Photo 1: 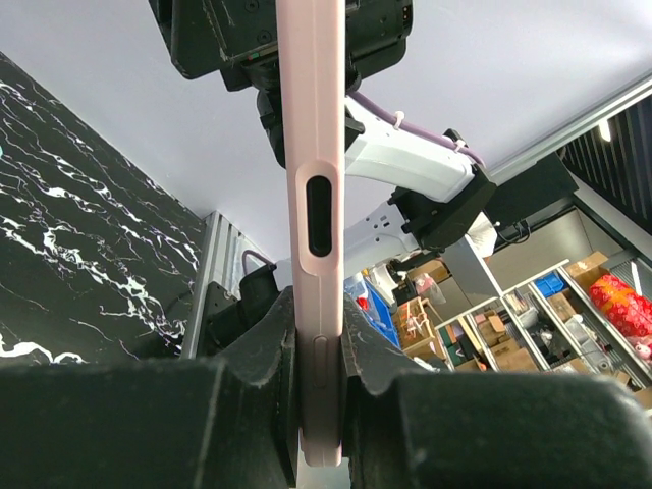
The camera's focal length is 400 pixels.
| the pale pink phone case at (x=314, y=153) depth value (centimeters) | 8 |
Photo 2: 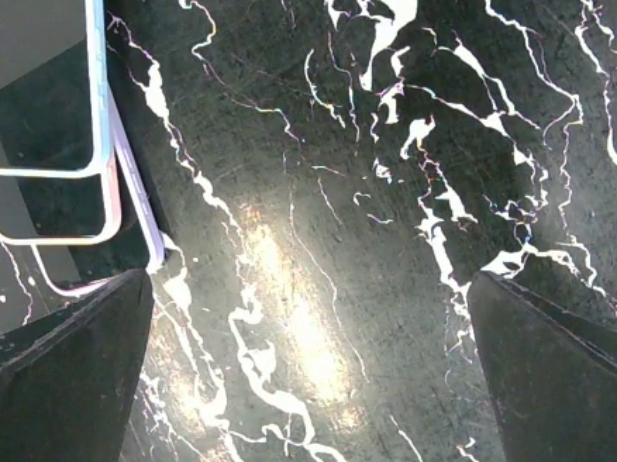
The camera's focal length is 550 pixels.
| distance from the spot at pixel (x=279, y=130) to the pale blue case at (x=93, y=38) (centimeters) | 10 |
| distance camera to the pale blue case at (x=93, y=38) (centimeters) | 25 |
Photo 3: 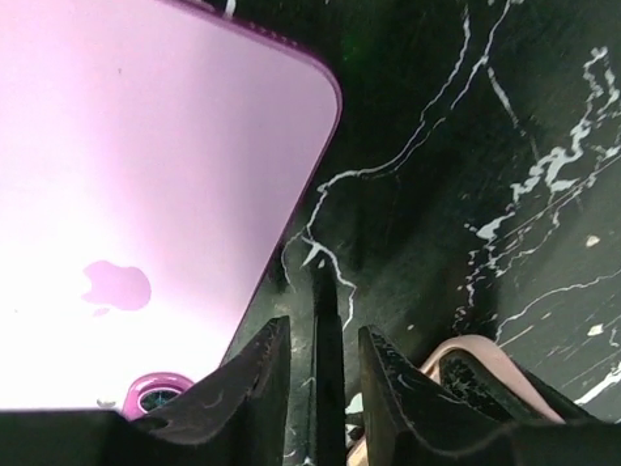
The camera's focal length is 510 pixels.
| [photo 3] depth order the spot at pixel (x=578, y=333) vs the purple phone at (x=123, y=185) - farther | spot at pixel (x=578, y=333) |
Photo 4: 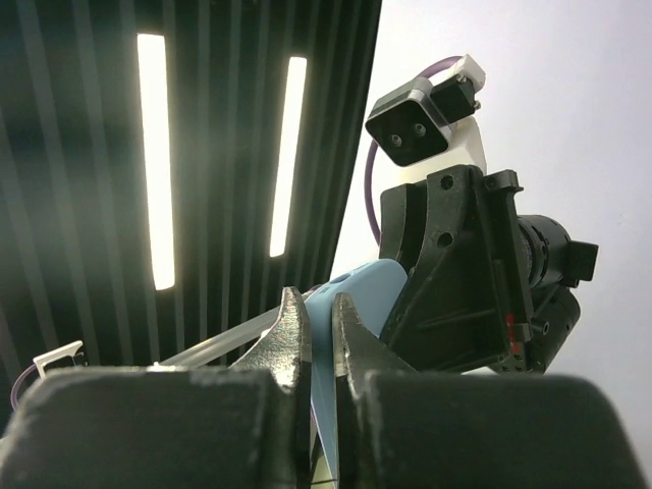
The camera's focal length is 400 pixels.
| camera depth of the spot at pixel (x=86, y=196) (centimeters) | 164 |
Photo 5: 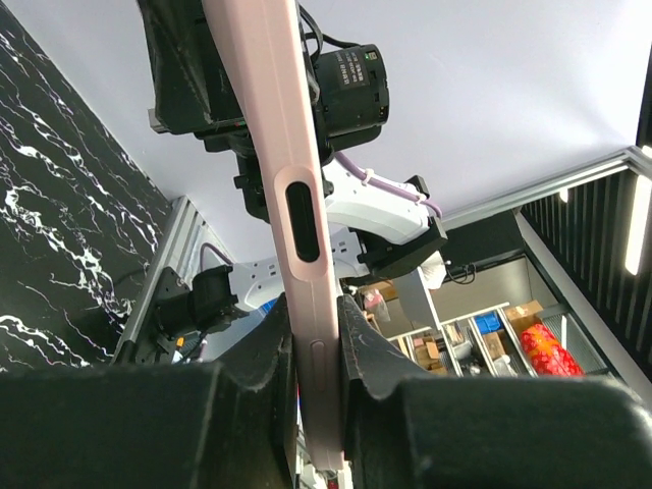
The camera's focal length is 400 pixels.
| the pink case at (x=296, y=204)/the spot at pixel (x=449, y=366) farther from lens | spot at pixel (x=449, y=366) |
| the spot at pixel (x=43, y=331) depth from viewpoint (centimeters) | 43 |
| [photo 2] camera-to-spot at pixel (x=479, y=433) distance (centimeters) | 29 |
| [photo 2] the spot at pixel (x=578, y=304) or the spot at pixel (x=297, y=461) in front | spot at pixel (x=578, y=304) |
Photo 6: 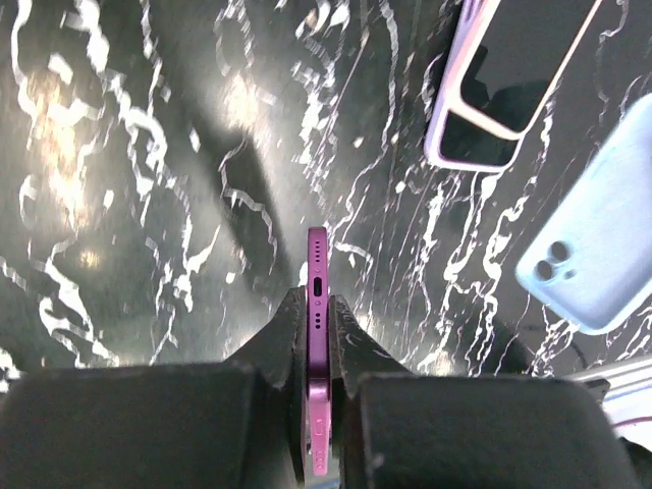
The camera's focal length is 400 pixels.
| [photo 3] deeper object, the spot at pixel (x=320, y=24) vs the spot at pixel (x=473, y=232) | spot at pixel (x=473, y=232) |
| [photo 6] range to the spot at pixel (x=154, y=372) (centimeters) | 4 |
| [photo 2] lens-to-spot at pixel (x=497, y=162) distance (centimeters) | 26 |
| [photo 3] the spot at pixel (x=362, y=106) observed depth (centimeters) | 12 |
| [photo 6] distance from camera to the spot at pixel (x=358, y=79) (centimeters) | 24 |
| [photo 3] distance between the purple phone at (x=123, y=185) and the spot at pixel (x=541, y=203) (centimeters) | 11 |
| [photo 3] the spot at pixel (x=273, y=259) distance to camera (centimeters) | 14 |
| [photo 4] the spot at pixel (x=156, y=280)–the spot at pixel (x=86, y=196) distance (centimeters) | 57 |
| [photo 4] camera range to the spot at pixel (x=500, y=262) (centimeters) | 20 |
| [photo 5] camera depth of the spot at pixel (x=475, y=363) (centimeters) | 399 |
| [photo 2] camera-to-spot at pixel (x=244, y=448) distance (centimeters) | 33 |
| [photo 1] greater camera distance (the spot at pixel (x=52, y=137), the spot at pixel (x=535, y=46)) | spot at pixel (x=535, y=46) |
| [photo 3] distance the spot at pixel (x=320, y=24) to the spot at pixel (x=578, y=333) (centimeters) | 15 |
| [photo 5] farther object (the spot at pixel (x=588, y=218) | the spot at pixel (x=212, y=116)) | spot at pixel (x=588, y=218) |
